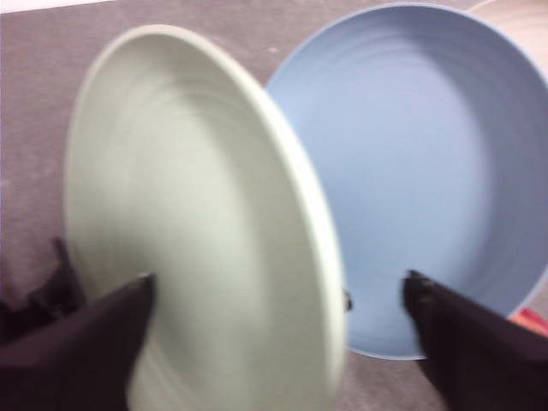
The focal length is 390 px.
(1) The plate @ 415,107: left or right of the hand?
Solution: right
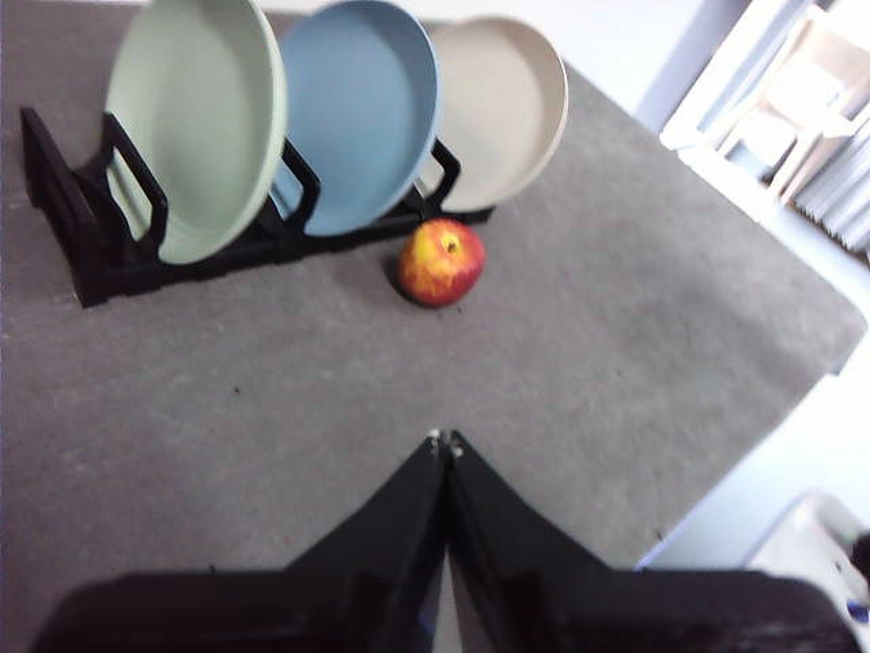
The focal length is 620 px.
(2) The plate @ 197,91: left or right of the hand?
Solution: left
